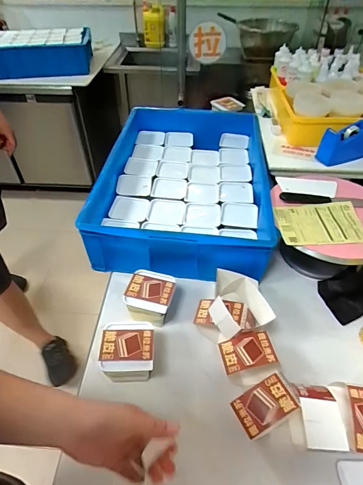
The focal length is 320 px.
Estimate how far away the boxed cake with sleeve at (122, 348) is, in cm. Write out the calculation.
Edges: (125, 323), (125, 381)
True size: about 11.0 cm
Size in the image = 381 - 323 = 58 px
Distance from the camera = focal length * true size / size in the image = 320 * 11.0 / 58 = 60.7 cm
